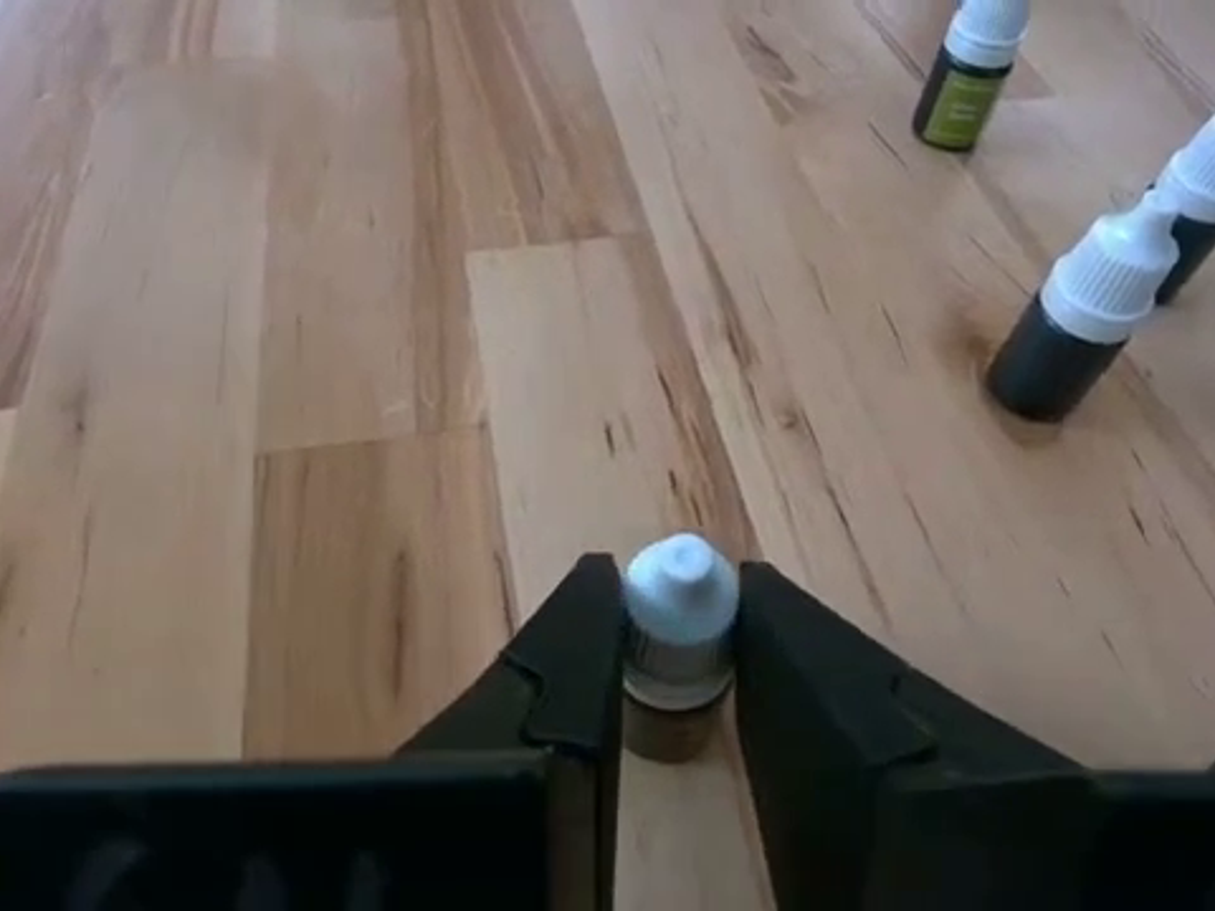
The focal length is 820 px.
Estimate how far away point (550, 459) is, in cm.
15.5
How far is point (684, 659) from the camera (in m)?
0.093
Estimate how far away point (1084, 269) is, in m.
0.143
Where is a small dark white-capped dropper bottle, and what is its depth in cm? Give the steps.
Pixel: (1087, 312)
Opposite edges: (1010, 408), (1167, 203)
Apparent span = √((1167 − 1010)² + (408 − 203)²) = 258 px
Actual span ≈ 4.6 cm
Depth = focal length × actual span / apparent span = 820 × 4.6 / 258 = 14.6 cm
